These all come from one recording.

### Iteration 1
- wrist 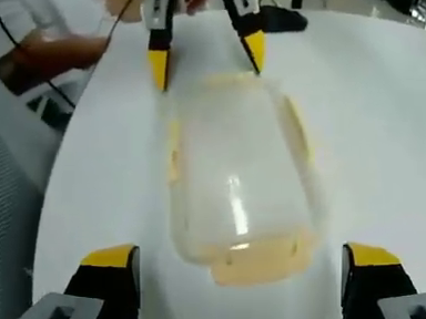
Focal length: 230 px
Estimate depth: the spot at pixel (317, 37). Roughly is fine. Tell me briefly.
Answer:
32 centimetres, roughly.
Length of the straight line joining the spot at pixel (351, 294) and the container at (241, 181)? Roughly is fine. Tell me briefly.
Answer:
Around 13 centimetres, point to point.
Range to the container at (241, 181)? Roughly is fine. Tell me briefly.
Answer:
Somewhere near 18 centimetres.
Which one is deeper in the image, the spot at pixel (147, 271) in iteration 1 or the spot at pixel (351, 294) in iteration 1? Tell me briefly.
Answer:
The spot at pixel (147, 271) in iteration 1.

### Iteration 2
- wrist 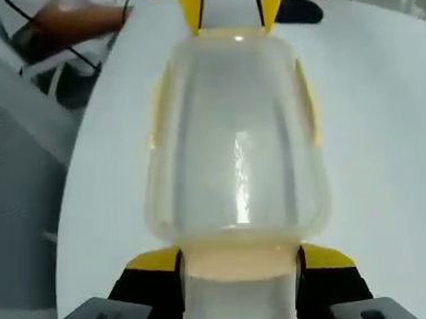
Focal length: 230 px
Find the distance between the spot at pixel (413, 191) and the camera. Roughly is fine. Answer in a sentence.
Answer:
Its depth is about 19 centimetres.
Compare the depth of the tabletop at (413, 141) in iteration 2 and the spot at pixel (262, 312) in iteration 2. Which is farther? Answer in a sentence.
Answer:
The tabletop at (413, 141) in iteration 2 is the more distant one.
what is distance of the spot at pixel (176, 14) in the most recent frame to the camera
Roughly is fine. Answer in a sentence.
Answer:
It's roughly 35 centimetres from the lens.
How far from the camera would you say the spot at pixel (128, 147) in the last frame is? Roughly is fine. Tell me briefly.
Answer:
Around 25 centimetres.
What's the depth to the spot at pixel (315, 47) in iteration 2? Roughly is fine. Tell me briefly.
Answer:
Around 29 centimetres.
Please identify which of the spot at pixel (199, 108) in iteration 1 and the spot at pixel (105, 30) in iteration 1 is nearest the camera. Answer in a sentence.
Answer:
It's the spot at pixel (199, 108) in iteration 1.
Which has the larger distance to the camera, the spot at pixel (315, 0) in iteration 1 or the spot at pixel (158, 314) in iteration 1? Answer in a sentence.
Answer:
That would be the spot at pixel (315, 0) in iteration 1.
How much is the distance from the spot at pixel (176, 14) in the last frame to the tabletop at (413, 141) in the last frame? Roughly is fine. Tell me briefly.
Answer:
Estimated: 42 centimetres.
